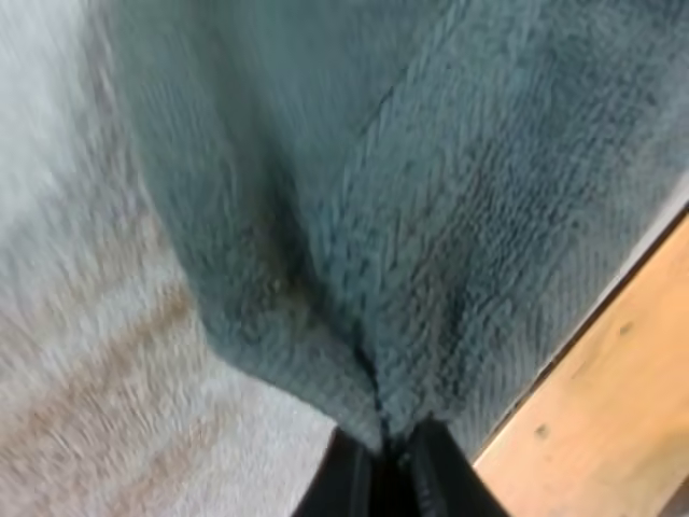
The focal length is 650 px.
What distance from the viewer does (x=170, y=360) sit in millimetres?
280

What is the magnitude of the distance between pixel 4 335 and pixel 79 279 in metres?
0.04

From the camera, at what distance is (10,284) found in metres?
0.26

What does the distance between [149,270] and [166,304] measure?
0.02 m

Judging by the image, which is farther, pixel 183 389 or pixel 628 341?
pixel 628 341

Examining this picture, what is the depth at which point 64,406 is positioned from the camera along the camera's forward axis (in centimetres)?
27.0

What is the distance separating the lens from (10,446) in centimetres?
26.6

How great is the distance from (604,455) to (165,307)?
0.772 feet

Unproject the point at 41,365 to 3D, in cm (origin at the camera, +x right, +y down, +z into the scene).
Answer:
(-12.8, 3.9, 26.7)

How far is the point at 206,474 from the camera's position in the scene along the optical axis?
287mm

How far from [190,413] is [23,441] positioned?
66 mm

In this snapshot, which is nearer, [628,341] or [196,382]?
[196,382]

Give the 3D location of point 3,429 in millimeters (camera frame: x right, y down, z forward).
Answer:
(-142, 64, 265)

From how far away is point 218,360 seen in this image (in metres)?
0.28

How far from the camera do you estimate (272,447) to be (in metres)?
0.29

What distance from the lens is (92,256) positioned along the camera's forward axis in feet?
0.88

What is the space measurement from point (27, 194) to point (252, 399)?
0.12m

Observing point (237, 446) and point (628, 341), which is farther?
point (628, 341)

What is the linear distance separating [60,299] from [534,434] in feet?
0.76

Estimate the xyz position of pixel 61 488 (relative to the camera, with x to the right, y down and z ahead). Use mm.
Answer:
(-122, 89, 271)

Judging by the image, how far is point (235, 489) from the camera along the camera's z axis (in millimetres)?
292
